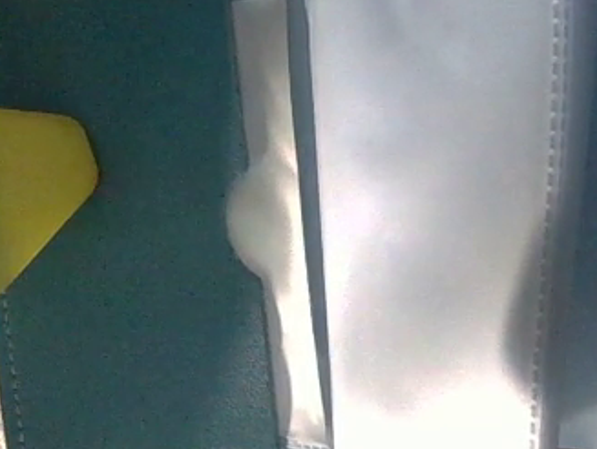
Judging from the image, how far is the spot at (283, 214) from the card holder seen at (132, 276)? 3.6 centimeters
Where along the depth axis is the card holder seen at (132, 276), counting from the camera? 15.2 centimeters
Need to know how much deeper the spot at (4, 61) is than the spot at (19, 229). 2.1 centimeters
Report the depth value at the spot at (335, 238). 12.9 centimeters
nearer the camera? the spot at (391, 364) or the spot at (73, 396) The spot at (391, 364)
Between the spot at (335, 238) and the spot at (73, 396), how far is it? 7.0 centimeters
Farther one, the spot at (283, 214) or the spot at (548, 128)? The spot at (283, 214)
